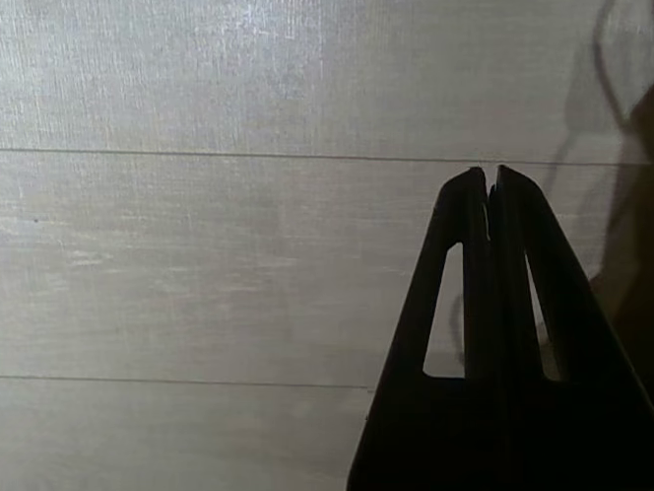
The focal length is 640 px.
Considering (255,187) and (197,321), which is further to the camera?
(197,321)

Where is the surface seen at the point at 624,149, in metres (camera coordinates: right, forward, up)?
(0.213, 0.431, 0.069)

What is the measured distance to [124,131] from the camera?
1.611 ft

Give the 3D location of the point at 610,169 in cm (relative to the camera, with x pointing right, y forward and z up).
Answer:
(20.5, 43.8, 5.5)

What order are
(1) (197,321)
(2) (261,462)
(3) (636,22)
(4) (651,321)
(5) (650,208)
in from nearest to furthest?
1. (3) (636,22)
2. (5) (650,208)
3. (4) (651,321)
4. (1) (197,321)
5. (2) (261,462)

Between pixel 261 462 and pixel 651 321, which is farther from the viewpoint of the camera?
pixel 261 462

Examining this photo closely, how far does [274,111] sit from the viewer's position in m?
0.465

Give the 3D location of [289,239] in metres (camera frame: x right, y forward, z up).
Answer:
(-0.027, 0.502, 0.005)

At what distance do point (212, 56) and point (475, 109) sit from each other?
7.36 inches

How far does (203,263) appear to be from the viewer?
0.522 m

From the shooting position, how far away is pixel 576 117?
1.408ft

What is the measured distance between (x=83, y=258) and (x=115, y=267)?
0.026 metres

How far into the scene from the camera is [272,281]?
51.8cm

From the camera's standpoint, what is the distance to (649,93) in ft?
1.356

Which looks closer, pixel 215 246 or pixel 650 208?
pixel 650 208

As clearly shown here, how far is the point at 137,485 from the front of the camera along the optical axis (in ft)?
2.042

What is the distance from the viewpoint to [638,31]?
0.400 m

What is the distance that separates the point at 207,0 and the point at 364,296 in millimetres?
242

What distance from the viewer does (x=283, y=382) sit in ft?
1.816

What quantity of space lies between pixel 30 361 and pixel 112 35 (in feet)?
0.941

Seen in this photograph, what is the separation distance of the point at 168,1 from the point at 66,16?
0.073 metres

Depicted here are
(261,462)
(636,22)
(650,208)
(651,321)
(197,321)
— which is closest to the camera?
(636,22)

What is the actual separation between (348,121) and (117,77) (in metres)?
0.165
